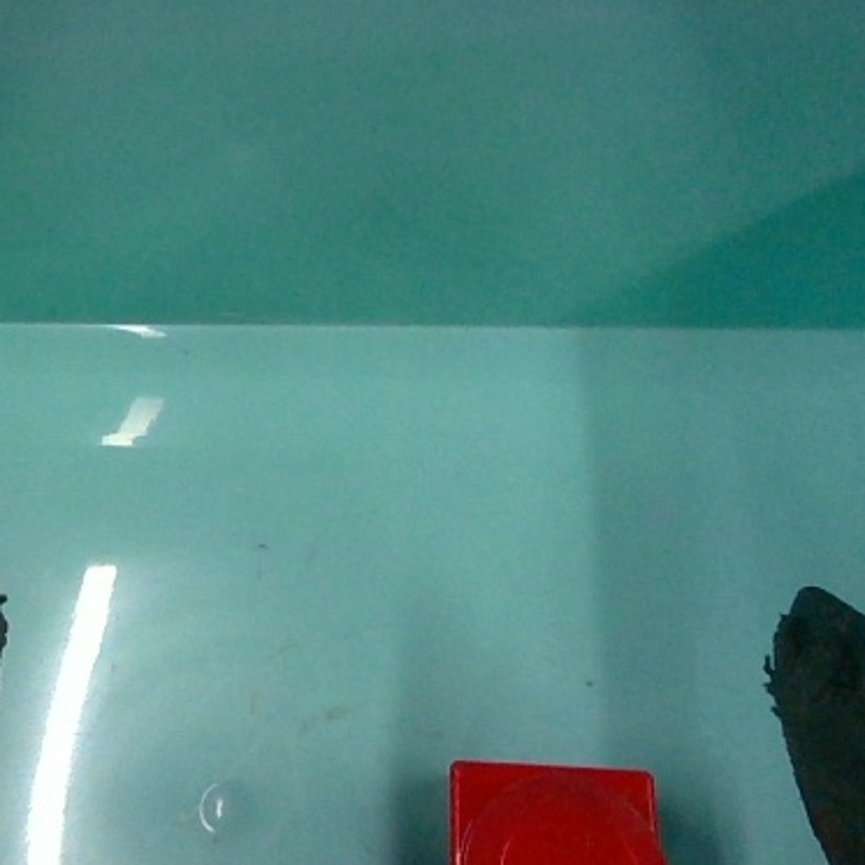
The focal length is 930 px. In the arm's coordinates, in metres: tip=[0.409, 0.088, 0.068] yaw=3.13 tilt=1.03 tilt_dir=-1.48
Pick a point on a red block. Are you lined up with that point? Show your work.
Red block: at (560, 840)
Where the gripper would land, going straight down: (431, 733)
Gap right in the picture ~ 0.018 m
Gap up in the picture ~ -0.022 m
Picture right, in the arm's axes = (cos(yaw), sin(yaw)) = (cos(3.13), sin(3.13)) = (-1.000, 0.012)
Picture up, in the arm's axes = (-sin(yaw), cos(yaw)) = (-0.012, -1.000)
Move = gap right * picture right + gap up * picture up = 0.018 * (-1.000, 0.012) + (-0.022) * (-0.012, -1.000) = (-0.018, 0.022) m
Goal = tip + move = (0.409, 0.088) + (-0.018, 0.022) = (0.391, 0.110) m
Length of the move = sqrt((-0.018)**2 + 0.022**2) = 0.028 m
Lined up (within 0.02 m)? 0.028 >= 0.02, so no
